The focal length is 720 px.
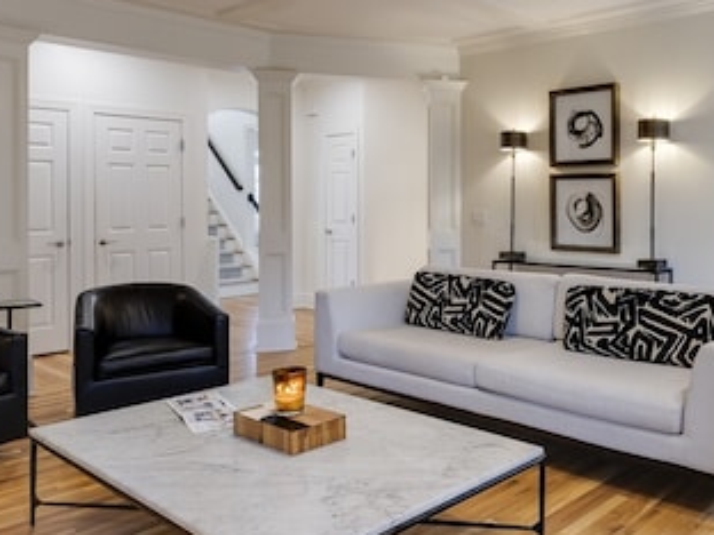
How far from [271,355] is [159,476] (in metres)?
3.61

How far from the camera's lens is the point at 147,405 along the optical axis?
3.19m

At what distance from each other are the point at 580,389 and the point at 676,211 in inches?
97.9

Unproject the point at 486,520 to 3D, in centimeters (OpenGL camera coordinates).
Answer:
(52, -99, -286)

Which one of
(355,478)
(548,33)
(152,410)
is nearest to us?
(355,478)

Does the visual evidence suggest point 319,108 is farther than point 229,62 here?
Yes

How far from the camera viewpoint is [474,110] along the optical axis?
6.23 m

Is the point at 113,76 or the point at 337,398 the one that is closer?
the point at 337,398

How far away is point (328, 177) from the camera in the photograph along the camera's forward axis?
8.16 m

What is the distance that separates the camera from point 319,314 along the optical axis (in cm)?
453

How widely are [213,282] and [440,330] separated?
373 centimetres

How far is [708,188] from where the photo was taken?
186 inches

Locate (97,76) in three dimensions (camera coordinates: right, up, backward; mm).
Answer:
(-2130, 1620, -6460)

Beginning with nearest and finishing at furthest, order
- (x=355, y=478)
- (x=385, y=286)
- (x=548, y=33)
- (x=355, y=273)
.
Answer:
(x=355, y=478), (x=385, y=286), (x=548, y=33), (x=355, y=273)

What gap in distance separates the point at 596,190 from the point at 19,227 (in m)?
4.00

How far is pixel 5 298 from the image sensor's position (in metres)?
5.03

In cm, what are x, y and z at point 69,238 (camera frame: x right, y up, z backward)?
(-230, 25, -641)

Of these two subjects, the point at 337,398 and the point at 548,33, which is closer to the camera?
the point at 337,398

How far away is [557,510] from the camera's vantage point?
9.47 feet

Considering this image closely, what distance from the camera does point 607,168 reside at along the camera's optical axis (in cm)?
533

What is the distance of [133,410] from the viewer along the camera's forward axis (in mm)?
3135

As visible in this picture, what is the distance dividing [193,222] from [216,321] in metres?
2.95

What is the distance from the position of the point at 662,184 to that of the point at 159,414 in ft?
12.4
